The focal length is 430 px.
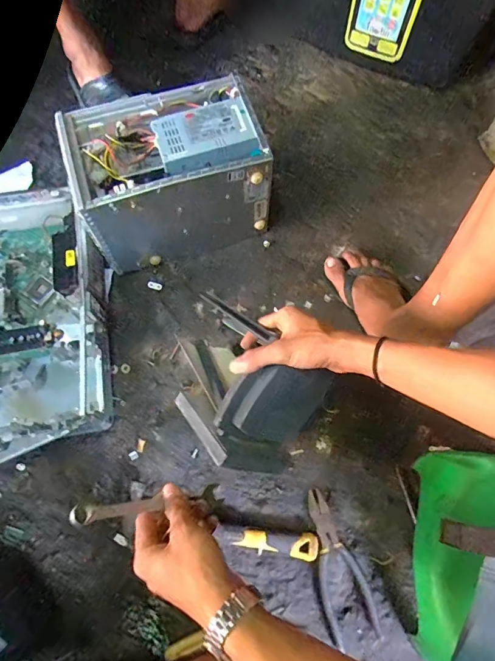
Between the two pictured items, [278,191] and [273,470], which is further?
[278,191]

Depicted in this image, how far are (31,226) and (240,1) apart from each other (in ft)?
2.497

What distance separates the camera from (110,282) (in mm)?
751

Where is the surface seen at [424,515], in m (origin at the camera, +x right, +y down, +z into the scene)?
(0.219, 0.228, 0.527)

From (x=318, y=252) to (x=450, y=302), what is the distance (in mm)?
303

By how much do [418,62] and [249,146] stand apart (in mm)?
494

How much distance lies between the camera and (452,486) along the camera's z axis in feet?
1.686

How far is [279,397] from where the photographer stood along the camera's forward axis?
0.674 metres

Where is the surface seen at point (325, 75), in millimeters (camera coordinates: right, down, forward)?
(166, -542, 910)

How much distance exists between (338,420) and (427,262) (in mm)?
342

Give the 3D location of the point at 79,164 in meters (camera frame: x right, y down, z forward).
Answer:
(-0.234, -0.232, 0.596)

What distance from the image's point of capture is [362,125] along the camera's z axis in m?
0.866

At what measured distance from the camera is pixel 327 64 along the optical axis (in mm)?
915

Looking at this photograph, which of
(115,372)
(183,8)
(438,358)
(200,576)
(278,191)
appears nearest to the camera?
(200,576)

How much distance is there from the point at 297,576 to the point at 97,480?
12.67 inches

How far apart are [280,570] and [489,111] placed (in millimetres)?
951

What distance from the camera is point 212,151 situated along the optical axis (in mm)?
609

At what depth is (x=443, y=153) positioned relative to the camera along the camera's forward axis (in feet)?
2.784

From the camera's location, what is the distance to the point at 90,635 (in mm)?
559

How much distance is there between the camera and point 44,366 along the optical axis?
0.698 meters

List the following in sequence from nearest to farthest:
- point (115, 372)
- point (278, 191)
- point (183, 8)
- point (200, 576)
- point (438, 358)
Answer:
point (200, 576) → point (438, 358) → point (115, 372) → point (278, 191) → point (183, 8)

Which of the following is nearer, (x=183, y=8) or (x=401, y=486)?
(x=401, y=486)
